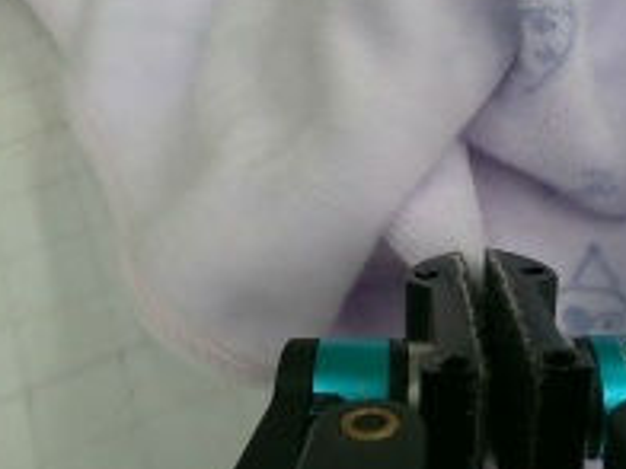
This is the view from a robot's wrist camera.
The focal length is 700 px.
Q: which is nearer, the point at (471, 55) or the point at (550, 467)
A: The point at (550, 467)
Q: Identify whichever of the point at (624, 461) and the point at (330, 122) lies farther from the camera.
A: The point at (330, 122)
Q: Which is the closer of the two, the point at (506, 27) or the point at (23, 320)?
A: The point at (506, 27)
